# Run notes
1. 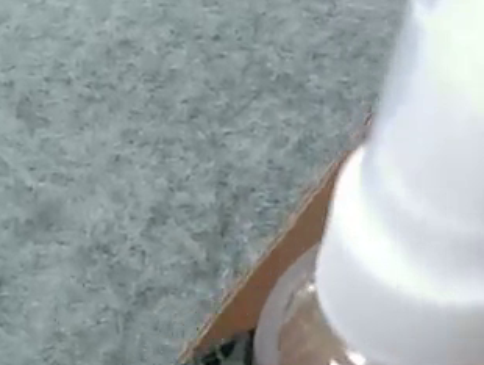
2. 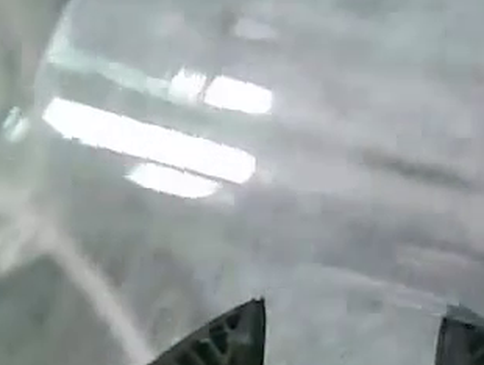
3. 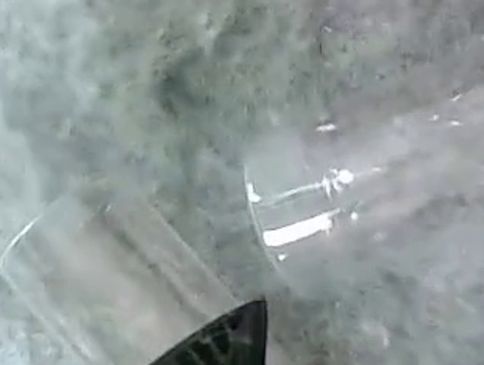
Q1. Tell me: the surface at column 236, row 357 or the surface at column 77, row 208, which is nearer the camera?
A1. The surface at column 236, row 357.

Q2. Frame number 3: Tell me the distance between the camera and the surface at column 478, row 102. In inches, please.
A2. ~6.9 inches.

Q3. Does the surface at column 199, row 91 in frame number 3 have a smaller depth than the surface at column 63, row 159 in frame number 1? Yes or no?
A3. Yes.

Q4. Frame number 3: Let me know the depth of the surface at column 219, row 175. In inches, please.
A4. ~8.2 inches.

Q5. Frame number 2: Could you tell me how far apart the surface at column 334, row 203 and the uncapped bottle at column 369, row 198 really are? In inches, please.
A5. ~0.3 inches.

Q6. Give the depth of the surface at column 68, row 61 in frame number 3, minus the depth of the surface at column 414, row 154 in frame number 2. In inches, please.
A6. 3.5 inches.

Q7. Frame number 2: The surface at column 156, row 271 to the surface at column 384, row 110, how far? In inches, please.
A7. ~2.4 inches.

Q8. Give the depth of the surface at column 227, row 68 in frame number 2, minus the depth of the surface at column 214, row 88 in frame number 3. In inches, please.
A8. -2.4 inches.

